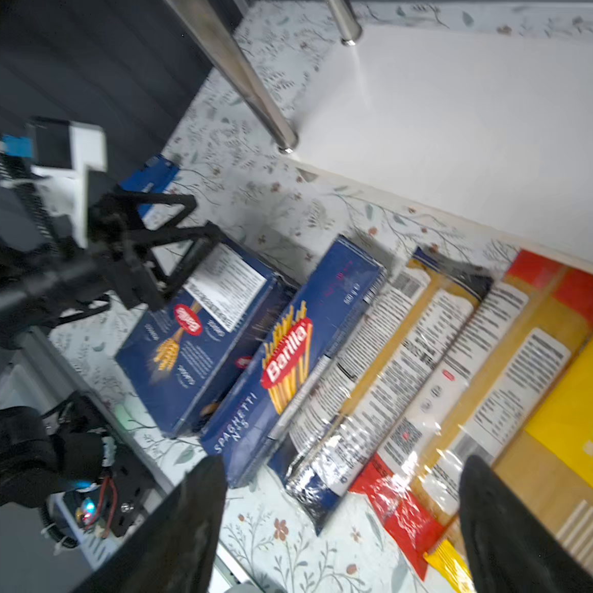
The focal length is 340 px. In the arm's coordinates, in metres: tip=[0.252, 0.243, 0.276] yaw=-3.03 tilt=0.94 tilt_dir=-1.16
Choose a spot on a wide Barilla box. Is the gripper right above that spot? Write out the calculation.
Wide Barilla box: pixel (324, 311)
Going straight down, the gripper lands at: (438, 451)
Gap right in the image ≈ -0.102 m
Gap up in the image ≈ 0.127 m
Image right, in the arm's axes = (cos(yaw), sin(yaw)) = (cos(-3.03), sin(-3.03)) = (-0.994, -0.111)
Image up, in the arm's axes = (-sin(yaw), cos(yaw)) = (0.111, -0.994)
Move = gap right * image right + gap up * image up = -0.102 * (-0.994, -0.111) + 0.127 * (0.111, -0.994) = (0.115, -0.115) m
Goal = tip + move = (0.252, 0.243) + (0.115, -0.115) = (0.367, 0.128) m
Distance to move = sqrt(0.115^2 + (-0.115)^2) = 0.163 m
Lined up (within 0.02 m)? 0.163 >= 0.02, so no
